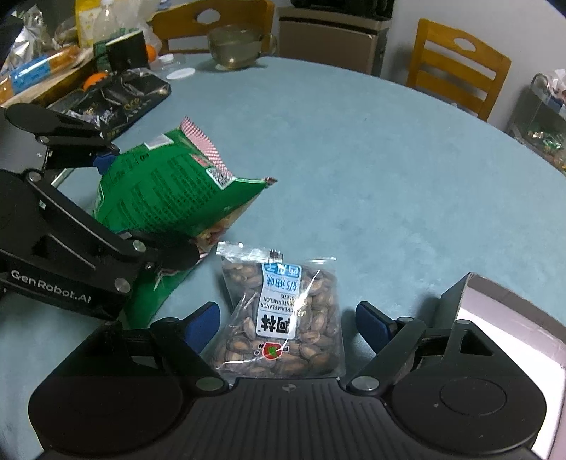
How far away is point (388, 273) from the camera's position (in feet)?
0.594

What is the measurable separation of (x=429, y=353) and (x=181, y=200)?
0.128m

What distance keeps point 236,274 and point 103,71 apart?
535 millimetres

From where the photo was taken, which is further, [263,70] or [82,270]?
[263,70]

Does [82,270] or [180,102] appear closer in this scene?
[82,270]

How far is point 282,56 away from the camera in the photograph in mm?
905

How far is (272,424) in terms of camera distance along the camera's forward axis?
0.137 feet

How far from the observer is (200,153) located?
0.428 ft

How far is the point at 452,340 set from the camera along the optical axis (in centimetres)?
7.0

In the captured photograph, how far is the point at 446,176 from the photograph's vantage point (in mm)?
251

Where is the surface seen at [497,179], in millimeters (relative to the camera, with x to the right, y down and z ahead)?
(276, -79, 259)

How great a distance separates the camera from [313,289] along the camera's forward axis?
5.84 inches

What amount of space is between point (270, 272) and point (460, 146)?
0.330 meters

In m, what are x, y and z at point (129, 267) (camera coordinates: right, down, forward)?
(-0.069, 0.012, 0.095)

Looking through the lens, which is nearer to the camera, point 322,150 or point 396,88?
point 322,150

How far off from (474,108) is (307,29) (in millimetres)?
794

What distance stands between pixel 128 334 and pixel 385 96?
1.488 feet

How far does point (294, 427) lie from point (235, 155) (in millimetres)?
253

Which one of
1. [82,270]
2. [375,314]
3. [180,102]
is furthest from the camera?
[180,102]

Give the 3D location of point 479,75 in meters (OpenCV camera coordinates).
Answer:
(0.802, -0.698, 0.721)

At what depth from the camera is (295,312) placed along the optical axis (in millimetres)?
139

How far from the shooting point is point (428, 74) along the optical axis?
2.818 ft

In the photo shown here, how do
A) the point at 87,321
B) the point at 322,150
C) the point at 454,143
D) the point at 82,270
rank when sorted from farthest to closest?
the point at 454,143 > the point at 322,150 > the point at 87,321 > the point at 82,270
